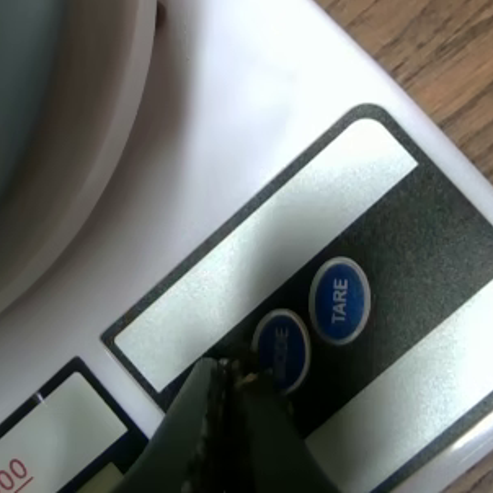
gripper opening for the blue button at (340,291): 11 millimeters
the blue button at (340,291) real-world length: 15 millimeters
